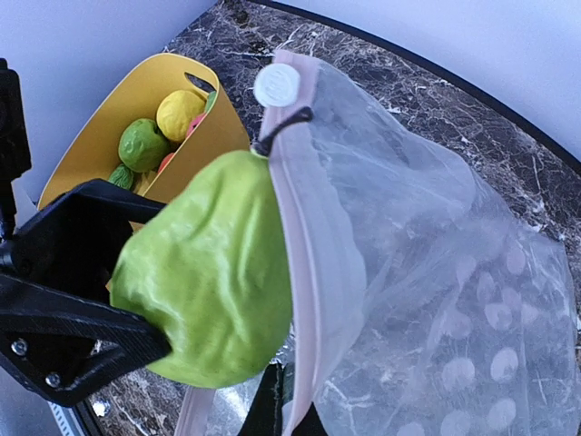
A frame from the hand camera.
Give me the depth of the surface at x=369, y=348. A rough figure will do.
26 centimeters
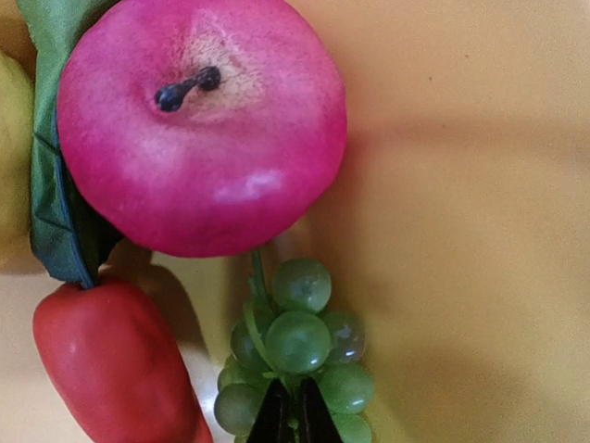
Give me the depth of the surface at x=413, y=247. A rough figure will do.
8 centimeters
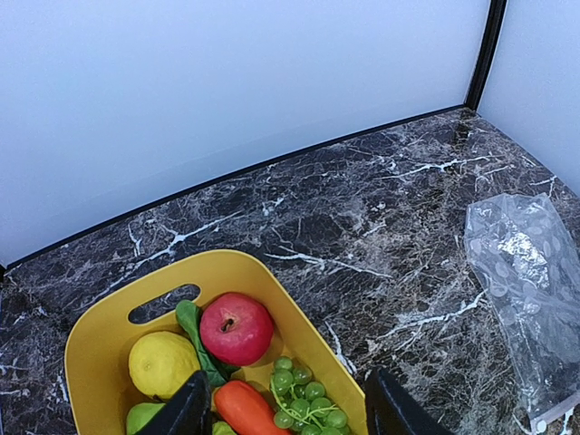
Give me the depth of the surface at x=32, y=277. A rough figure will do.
40 centimeters
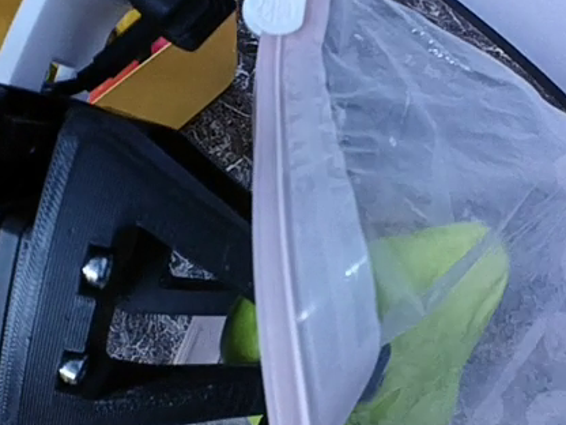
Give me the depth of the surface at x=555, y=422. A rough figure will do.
30 centimeters
